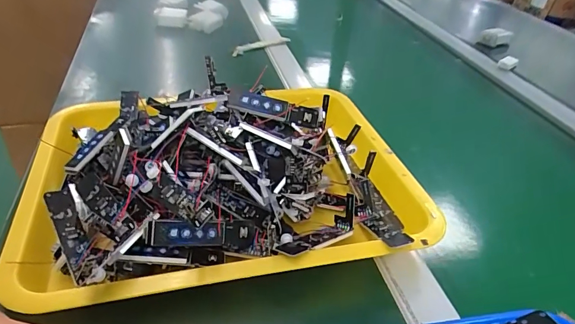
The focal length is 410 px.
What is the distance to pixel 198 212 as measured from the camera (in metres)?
0.268

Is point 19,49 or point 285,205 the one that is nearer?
point 285,205

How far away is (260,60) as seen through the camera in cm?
68.8

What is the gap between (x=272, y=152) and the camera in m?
0.343

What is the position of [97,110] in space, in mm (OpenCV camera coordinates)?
(-204, -55, 430)

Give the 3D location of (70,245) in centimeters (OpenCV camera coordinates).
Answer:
(-15.4, 5.9, 28.2)

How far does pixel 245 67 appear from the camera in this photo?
686 mm

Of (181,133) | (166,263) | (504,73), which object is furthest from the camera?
(504,73)

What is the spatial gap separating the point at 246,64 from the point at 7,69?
747 mm

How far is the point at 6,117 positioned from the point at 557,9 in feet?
8.093

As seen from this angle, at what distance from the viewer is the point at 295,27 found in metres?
1.964

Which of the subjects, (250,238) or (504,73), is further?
(504,73)

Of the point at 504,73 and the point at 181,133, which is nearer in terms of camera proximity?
the point at 181,133

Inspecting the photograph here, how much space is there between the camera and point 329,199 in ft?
1.228

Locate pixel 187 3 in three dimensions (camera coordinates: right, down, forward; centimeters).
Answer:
(-20.3, -32.2, 82.2)

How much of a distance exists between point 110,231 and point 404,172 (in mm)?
255

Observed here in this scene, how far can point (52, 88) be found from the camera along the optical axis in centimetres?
104.2

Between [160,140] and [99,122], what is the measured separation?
0.154 meters

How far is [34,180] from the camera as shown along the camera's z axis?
0.347 metres

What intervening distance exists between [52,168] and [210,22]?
46.9cm

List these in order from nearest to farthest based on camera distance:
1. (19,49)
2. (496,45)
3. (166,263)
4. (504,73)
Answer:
1. (166,263)
2. (504,73)
3. (496,45)
4. (19,49)

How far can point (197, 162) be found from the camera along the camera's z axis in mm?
373

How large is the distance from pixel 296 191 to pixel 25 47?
0.988 meters
